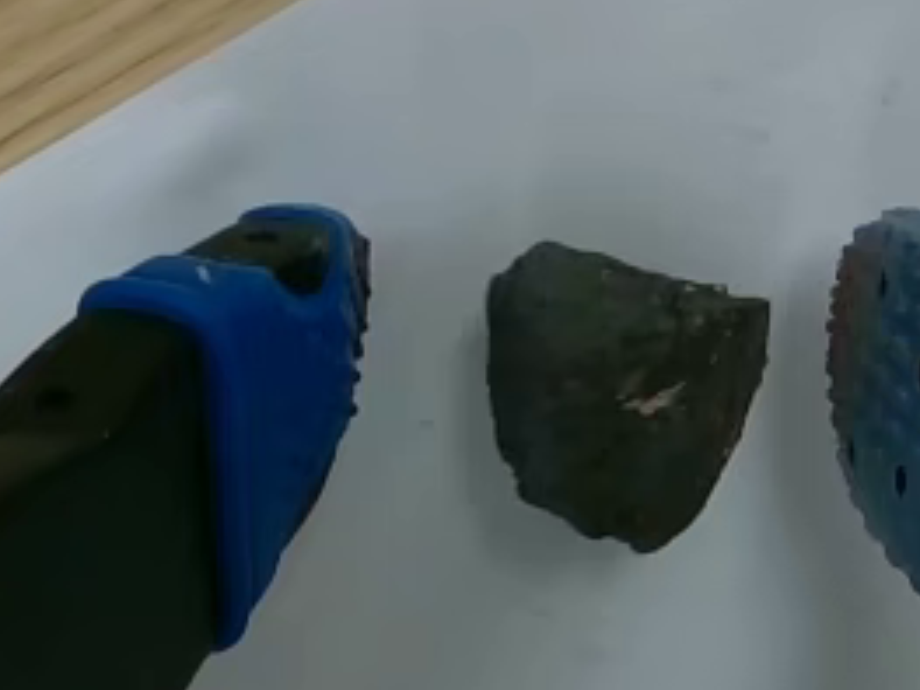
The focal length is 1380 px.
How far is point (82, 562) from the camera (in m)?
0.092
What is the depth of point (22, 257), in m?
0.118
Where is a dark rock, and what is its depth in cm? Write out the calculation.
Location: (624, 373)
Edges: (571, 524), (642, 271)
Span in the image = sqrt((642 - 571)^2 + (524 - 271)^2) = 263 px
Physical span ≈ 2.1 cm
Distance from the camera = focal length * physical span / span in the image = 1380 * 2.1 / 263 = 11.0 cm
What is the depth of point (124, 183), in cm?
11.8
